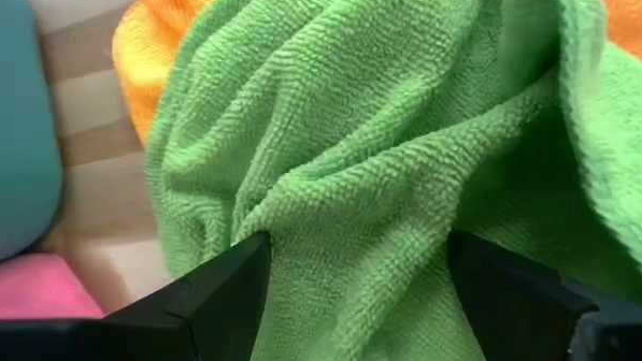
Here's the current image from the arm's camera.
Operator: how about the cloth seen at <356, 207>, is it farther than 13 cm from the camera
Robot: nope
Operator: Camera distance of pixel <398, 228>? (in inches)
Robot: 4 in
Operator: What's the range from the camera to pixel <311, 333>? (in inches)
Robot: 4 in
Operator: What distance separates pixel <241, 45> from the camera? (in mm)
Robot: 110 mm
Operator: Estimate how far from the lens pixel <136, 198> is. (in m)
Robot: 0.17 m
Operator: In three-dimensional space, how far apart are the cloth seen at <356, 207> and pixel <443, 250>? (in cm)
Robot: 3 cm
